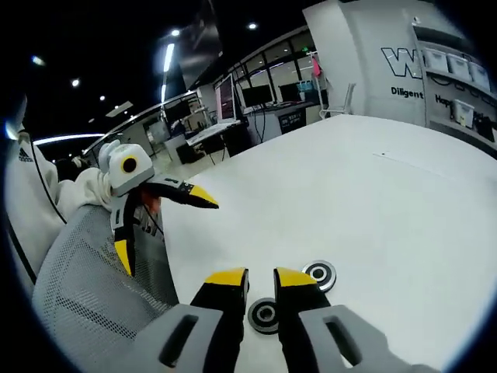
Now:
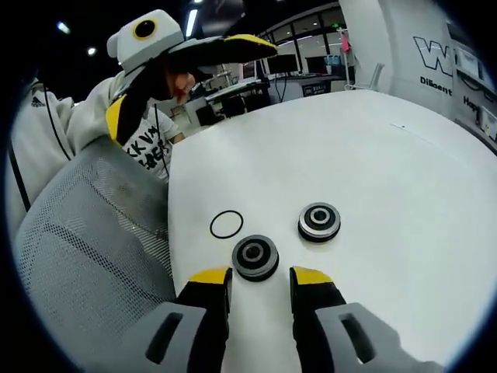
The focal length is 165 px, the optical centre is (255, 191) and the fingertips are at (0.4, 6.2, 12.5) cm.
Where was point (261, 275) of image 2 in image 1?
[273, 331]
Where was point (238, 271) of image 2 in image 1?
[254, 328]
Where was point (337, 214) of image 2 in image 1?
[333, 268]
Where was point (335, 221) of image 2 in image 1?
[331, 275]
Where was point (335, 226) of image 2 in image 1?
[332, 280]
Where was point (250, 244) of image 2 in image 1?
[263, 306]
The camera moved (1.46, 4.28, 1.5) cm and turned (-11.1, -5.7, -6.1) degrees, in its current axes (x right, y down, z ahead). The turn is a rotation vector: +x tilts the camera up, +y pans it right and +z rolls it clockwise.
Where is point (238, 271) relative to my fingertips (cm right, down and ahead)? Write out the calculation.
Match in image 1: (254, 328)
Lens distortion: too large to triangulate
Depth by eye ≈ 13.8 cm
Right of the camera ≈ -1.6 cm
Down from the camera ≈ 7.4 cm
From the fingertips = (right, down, depth) − fingertips = (-1.6, 7.4, 13.8) − (0.4, 6.2, 12.5) = (-2.0, 1.2, 1.3) cm
Between the fingers? maybe
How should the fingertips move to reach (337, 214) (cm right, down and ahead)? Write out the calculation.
Match in image 1: (333, 268)
Lens distortion: too large to triangulate
Depth by eye ≈ 14.8 cm
Right of the camera ≈ 8.1 cm
Down from the camera ≈ 2.3 cm
From the fingertips = (right, down, depth) − fingertips = (8.1, 2.3, 14.8) − (0.4, 6.2, 12.5) = (7.7, -3.9, 2.3) cm
Between the fingers? no
